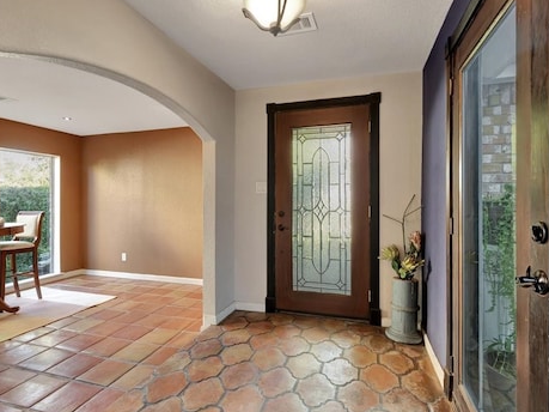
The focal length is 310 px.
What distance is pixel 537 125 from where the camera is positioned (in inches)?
38.9

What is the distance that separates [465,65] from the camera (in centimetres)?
170

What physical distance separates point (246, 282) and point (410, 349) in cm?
170

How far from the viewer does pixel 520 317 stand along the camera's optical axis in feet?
3.67

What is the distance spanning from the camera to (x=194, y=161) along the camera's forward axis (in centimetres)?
478

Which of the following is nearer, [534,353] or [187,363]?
[534,353]

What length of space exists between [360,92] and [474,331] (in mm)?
2298

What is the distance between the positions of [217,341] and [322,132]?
2.24m

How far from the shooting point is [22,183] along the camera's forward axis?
465 cm

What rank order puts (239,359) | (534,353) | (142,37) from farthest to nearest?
1. (239,359)
2. (142,37)
3. (534,353)

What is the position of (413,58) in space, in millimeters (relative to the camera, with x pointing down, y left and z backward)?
(-1296, -1212, -2686)

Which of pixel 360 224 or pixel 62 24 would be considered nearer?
pixel 62 24

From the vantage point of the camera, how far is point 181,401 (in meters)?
1.89

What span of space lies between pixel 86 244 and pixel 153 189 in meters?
1.69

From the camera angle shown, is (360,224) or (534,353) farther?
(360,224)

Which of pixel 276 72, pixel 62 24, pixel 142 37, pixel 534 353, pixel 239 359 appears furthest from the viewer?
pixel 276 72

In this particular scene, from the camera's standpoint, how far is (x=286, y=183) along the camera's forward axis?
328cm

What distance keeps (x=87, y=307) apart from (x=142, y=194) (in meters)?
1.98

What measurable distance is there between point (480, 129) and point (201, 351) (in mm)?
2458

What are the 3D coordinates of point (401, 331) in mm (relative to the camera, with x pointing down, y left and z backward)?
(1082, -1097, -2725)

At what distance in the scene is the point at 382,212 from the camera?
10.0 ft

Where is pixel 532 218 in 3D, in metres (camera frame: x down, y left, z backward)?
(0.04, -0.84, -1.02)

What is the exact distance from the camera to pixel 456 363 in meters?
1.85
